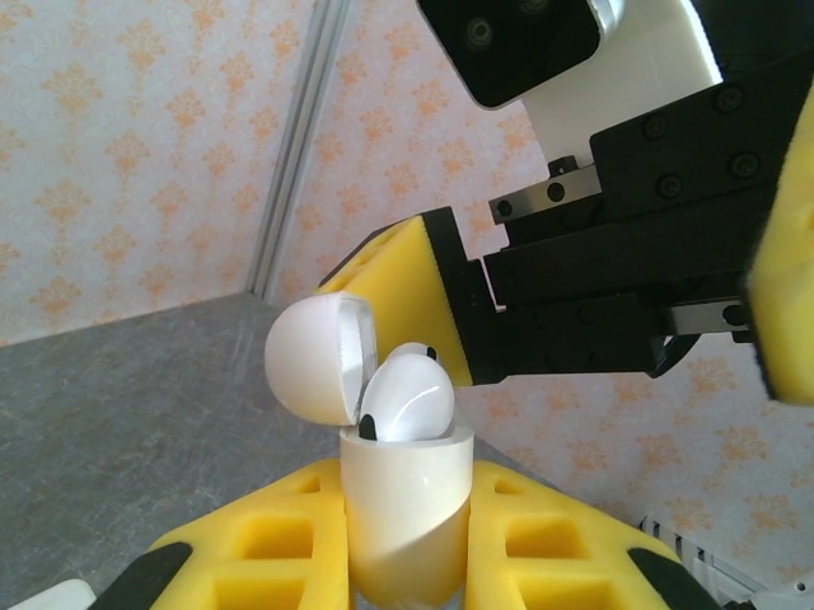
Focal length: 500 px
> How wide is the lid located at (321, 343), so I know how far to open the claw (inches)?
I'd say 0.7 inches.
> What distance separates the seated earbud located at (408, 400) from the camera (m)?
0.075 metres or so.
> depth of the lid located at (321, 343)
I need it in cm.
The camera is 7.3 centimetres from the lid located at (321, 343).
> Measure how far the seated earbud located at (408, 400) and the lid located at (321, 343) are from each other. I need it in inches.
0.6 inches or so.
